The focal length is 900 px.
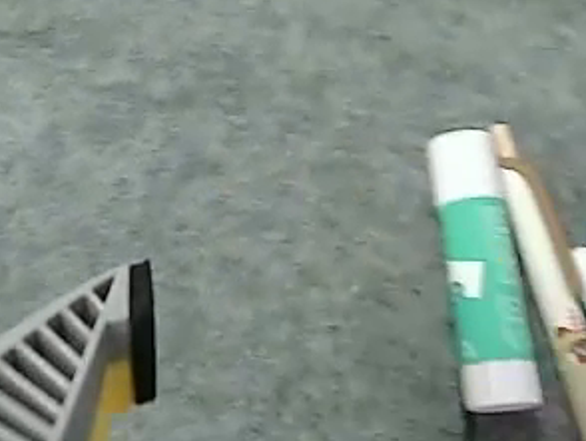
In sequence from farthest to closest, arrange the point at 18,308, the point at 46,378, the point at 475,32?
the point at 475,32, the point at 18,308, the point at 46,378

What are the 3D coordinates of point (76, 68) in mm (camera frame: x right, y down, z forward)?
(-71, -50, 291)

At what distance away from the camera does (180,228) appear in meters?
0.280

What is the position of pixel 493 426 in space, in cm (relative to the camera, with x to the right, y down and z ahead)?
(5.7, 5.9, 27.6)

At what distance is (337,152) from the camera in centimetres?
29.4

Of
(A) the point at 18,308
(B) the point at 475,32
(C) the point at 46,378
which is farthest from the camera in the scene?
(B) the point at 475,32

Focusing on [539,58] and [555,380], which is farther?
[539,58]

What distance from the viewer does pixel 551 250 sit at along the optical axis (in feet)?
0.940

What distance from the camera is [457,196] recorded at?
28.0 cm

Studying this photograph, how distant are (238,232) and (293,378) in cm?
4.6

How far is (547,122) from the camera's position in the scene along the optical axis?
30.7 centimetres

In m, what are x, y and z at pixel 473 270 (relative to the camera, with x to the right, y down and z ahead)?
(0.052, 0.014, 0.273)

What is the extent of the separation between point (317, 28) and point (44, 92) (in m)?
0.094

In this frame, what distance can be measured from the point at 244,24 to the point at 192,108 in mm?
36

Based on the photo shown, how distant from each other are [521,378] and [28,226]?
14.9 cm

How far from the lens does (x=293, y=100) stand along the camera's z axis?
0.975 feet

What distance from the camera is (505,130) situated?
0.985ft

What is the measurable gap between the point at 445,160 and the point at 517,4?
0.071 m

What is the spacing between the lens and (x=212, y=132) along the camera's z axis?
0.290m

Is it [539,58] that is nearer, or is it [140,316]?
[140,316]

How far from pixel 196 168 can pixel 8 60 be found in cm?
7.3

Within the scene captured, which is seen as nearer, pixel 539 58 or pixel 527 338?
pixel 527 338

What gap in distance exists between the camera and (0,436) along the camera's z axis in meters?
0.095
